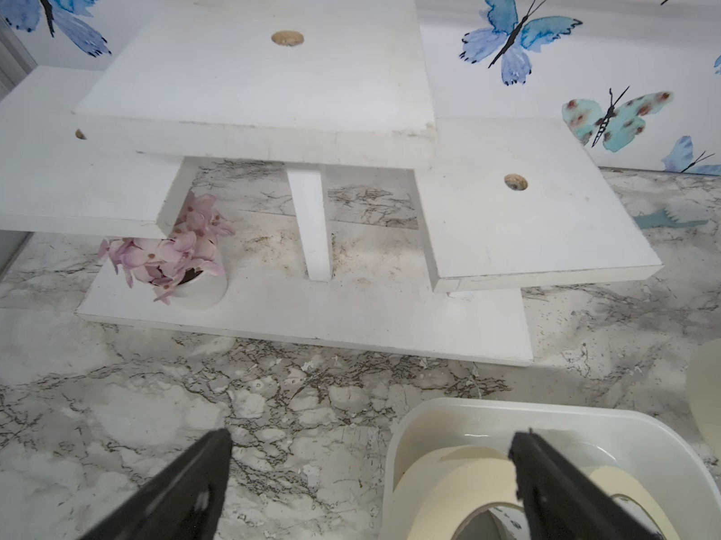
1. What's the camera's distance to the spot at pixel (531, 258)?
18.9 centimetres, roughly.
2. Tell me the distance between the camera and the spot at pixel (582, 320).
34.9 centimetres from the camera.
3. Camera-to-spot at pixel (57, 119) range?
23.3 centimetres or so.
4. does the spot at pixel (404, 110) exceed 33 centimetres in distance from the camera
no
5. How far does the spot at pixel (404, 110) sit from the spot at pixel (582, 320)?
Straight line: 34.4 centimetres.
